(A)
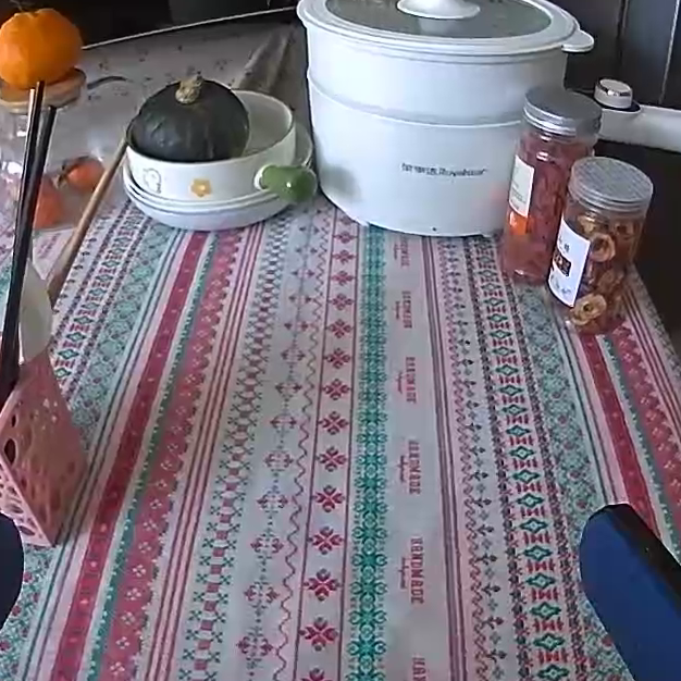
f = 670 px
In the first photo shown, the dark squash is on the left.
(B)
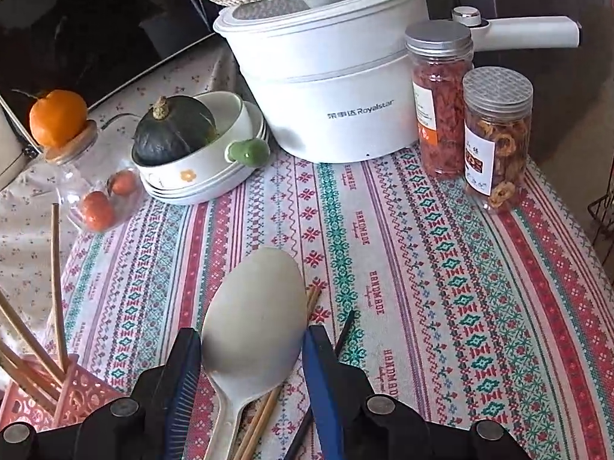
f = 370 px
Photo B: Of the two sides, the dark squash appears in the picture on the left.
